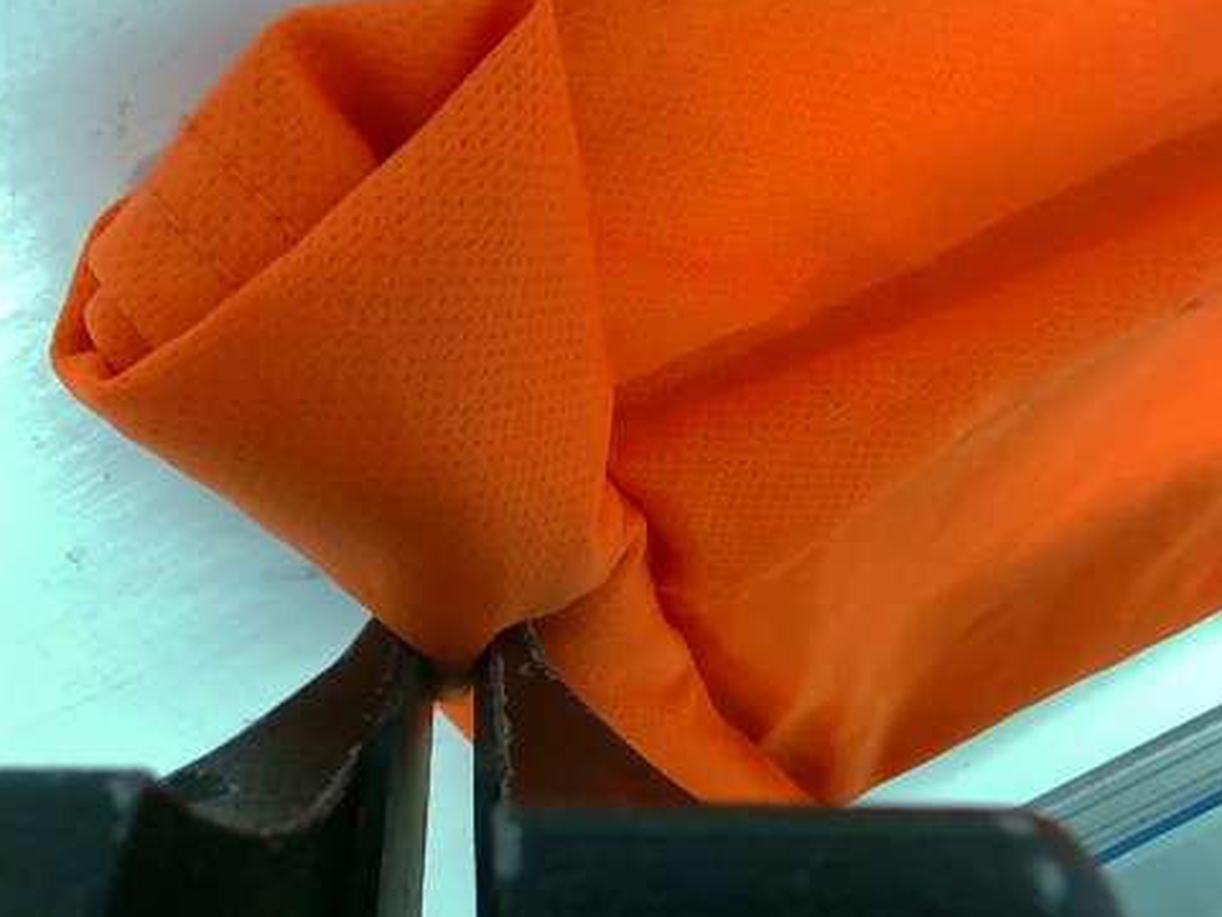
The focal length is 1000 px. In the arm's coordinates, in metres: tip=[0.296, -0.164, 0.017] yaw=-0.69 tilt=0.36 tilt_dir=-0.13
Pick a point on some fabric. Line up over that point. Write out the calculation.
Fabric: pixel (777, 289)
Spot straight below the gripper: (446, 569)
Gap right in the image ~ 0.049 m
Gap up in the image ~ 0.043 m
Image right, in the arm's axes = (cos(yaw), sin(yaw)) = (cos(-0.69), sin(-0.69)) = (0.771, -0.637)
Image up, in the arm's axes = (-sin(yaw), cos(yaw)) = (0.637, 0.771)
Move = gap right * image right + gap up * image up = 0.049 * (0.771, -0.637) + 0.043 * (0.637, 0.771) = (0.065, 0.002) m
Target = tip + move = (0.296, -0.164) + (0.065, 0.002) = (0.361, -0.162) m
Distance to move = sqrt(0.065**2 + 0.002**2) = 0.065 m
Lined up before the move (within 0.02 m)? 0.065 >= 0.02, so no
